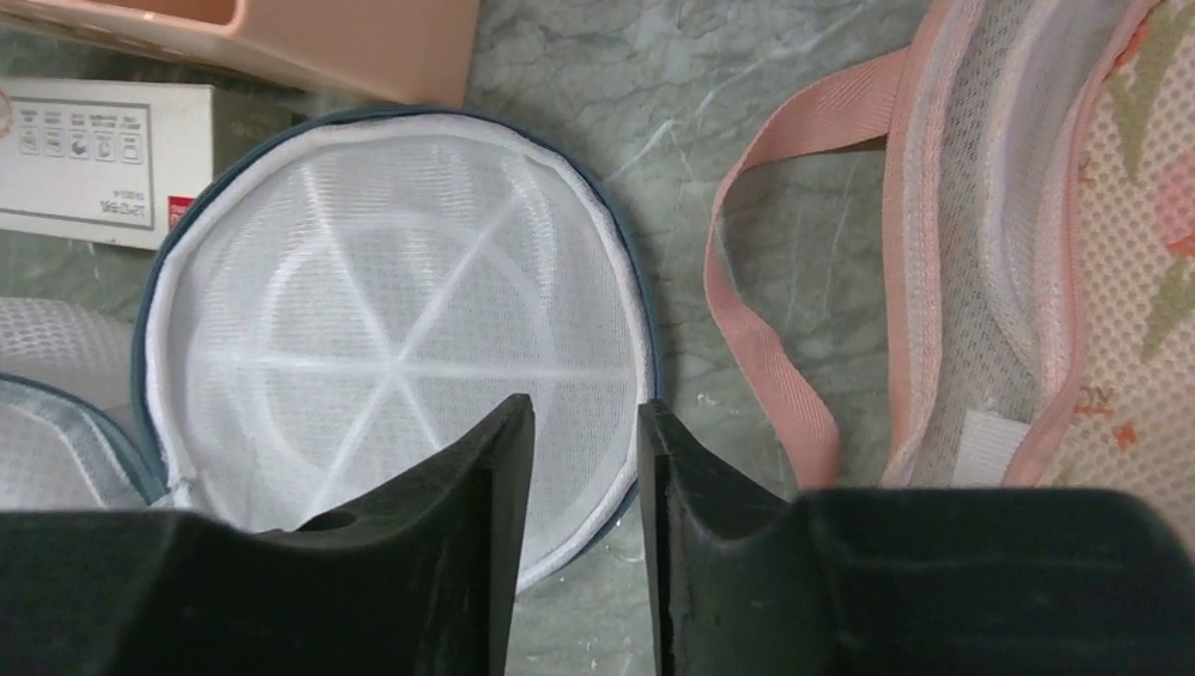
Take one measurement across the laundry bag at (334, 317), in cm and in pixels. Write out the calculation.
Real size ≈ 15.8 cm
Edge pixels: (150, 279), (660, 386)
Size in pixels = sqrt((660 - 150)^2 + (386 - 279)^2) = 521 px
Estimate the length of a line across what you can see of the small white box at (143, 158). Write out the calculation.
Real size ≈ 5.4 cm
Edge pixels: (140, 246), (147, 83)
Size in pixels = sqrt((147 - 140)^2 + (246 - 83)^2) = 163 px
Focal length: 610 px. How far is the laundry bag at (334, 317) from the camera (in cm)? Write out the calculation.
Depth = focal length * real size / size in pixels = 610 * 15.8 / 521 = 18.5 cm
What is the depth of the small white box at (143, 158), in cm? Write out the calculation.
Depth = focal length * real size / size in pixels = 610 * 5.4 / 163 = 20.2 cm
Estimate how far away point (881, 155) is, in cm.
17.2
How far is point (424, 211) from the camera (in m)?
0.183
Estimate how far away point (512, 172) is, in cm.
18.6
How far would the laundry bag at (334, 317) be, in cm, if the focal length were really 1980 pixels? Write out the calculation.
Depth = focal length * real size / size in pixels = 1980 * 15.8 / 521 = 60.0 cm
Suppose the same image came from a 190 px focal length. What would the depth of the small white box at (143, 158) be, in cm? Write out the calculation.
Depth = focal length * real size / size in pixels = 190 * 5.4 / 163 = 6.3 cm
